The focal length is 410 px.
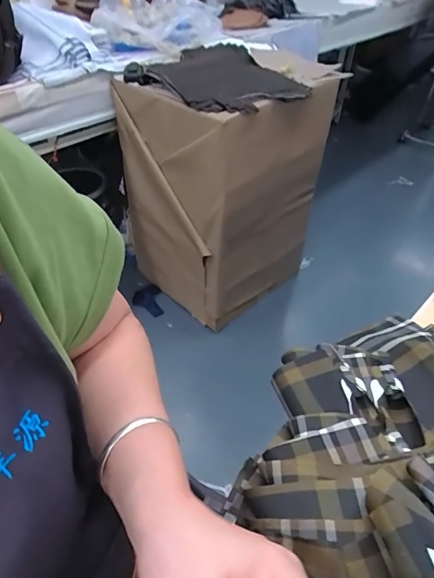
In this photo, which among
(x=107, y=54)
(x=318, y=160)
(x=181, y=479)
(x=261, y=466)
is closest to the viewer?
(x=181, y=479)

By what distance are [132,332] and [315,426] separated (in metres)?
0.17

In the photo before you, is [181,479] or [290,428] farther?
[290,428]

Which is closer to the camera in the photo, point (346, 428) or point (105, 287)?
point (105, 287)

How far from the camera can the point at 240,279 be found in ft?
4.62

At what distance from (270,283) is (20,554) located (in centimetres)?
126.5

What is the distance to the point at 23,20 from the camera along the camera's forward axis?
40.05 inches

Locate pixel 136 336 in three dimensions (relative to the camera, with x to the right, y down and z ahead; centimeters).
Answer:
(-6.9, 4.1, 34.9)

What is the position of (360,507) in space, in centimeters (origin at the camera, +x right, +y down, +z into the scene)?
(9.7, 14.9, 27.4)

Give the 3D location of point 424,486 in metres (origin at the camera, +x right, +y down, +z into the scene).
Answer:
(0.133, 0.127, 0.259)

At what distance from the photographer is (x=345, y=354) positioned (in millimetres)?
402

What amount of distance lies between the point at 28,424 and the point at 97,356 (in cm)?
9.9

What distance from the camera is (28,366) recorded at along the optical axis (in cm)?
21.3

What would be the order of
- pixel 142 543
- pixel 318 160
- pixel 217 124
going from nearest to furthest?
pixel 142 543 < pixel 217 124 < pixel 318 160

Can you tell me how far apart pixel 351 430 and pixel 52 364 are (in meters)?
0.23

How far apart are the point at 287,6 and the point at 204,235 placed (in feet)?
3.21

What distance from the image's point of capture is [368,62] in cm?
225.5

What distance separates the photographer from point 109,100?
1.11m

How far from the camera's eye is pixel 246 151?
3.093 ft

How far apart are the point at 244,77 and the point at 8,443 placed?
43.12 inches

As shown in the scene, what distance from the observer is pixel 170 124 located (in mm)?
1015

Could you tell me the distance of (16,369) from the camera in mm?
208

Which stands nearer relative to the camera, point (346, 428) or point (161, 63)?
point (346, 428)
